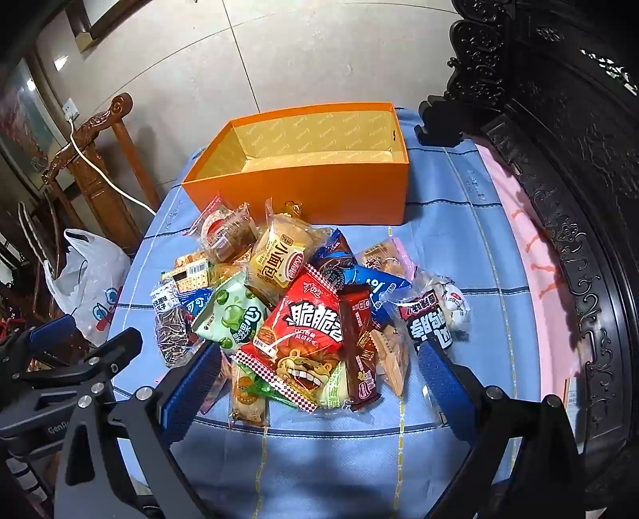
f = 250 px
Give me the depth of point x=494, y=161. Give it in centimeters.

roughly 39.5 cm

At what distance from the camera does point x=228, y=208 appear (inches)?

roughly 14.0 in

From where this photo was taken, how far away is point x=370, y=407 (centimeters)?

roughly 24.5 cm

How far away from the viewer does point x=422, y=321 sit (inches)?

roughly 8.6 in

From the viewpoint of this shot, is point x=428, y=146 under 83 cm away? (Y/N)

Y

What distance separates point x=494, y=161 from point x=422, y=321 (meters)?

roughly 0.438 m

